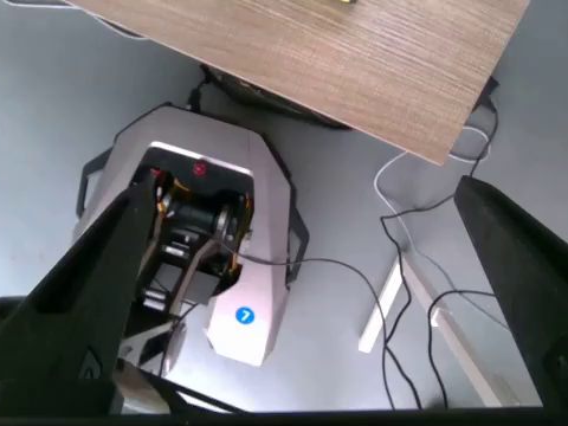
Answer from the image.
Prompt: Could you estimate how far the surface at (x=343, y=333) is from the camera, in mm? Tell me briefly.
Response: In this image, the depth of the surface at (x=343, y=333) is roughly 1243 mm.

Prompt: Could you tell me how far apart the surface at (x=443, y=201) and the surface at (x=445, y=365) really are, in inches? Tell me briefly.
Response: Taking depth into account, the surface at (x=443, y=201) and the surface at (x=445, y=365) are 21.2 in apart.

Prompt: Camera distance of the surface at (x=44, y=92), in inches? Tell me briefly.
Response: The surface at (x=44, y=92) sits 43.2 in from the camera.

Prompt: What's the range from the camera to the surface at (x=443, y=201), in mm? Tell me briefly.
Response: The depth of the surface at (x=443, y=201) is 1141 mm.

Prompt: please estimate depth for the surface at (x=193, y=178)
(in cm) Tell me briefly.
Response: Relative to the camera, the surface at (x=193, y=178) sits at a depth of 92.1 cm.

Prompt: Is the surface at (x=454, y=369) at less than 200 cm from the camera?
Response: Yes

